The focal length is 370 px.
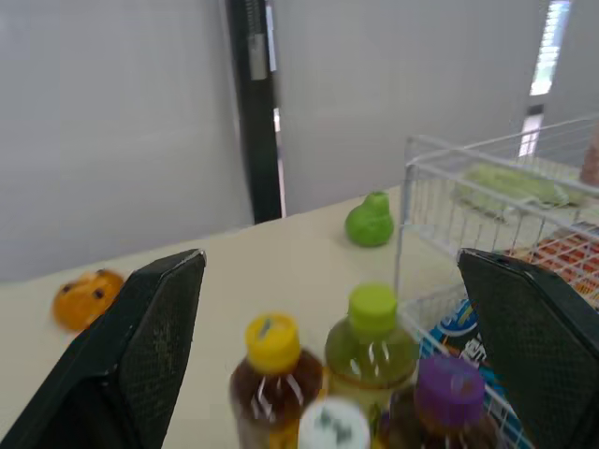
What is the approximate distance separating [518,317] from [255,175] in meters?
0.72

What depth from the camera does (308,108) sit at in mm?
759

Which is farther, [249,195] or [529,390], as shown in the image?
[249,195]

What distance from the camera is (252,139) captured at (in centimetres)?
73.8

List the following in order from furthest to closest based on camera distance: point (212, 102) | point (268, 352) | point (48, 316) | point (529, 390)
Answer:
point (212, 102), point (48, 316), point (268, 352), point (529, 390)

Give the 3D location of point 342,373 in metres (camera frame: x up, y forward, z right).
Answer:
(-0.094, 0.232, 0.025)

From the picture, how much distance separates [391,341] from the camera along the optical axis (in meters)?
0.23

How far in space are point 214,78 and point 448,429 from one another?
656mm

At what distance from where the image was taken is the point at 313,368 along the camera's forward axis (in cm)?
22.7

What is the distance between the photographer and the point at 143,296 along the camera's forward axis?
69 mm

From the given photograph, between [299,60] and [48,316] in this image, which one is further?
[299,60]

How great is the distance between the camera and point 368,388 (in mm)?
225

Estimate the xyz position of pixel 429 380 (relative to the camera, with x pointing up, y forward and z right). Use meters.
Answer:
(-0.075, 0.176, 0.061)

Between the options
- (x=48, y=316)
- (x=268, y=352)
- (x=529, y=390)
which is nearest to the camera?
(x=529, y=390)

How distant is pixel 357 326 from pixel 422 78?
75.9cm

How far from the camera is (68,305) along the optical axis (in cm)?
42.6

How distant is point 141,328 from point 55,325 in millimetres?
489

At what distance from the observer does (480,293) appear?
0.09 m

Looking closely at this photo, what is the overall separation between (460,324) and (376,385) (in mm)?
128

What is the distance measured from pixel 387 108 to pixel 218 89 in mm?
377

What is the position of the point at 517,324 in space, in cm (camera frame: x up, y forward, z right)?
(-2.1, 7.6, 4.4)

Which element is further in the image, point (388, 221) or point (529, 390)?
point (388, 221)

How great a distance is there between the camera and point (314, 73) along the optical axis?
73.3cm
